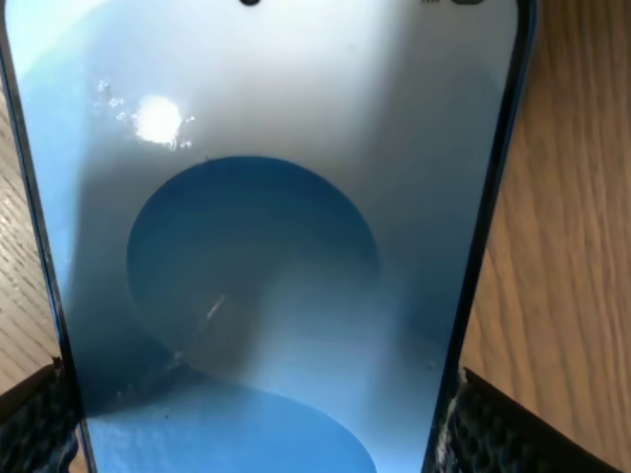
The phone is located 5.7 cm from the end effector's fingertips.
